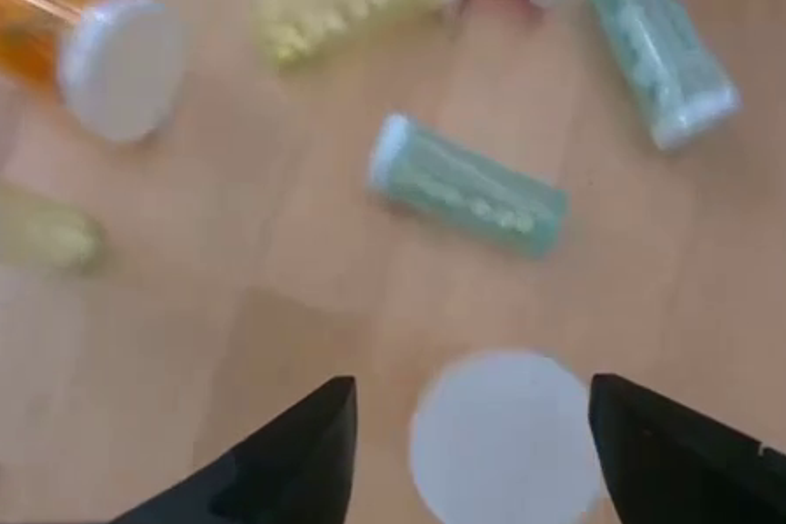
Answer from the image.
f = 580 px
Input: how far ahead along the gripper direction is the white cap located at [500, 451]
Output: Looks like 0.015 m.
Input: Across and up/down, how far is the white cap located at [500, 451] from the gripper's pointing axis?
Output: Go 0.009 m to the right and 0.021 m down.
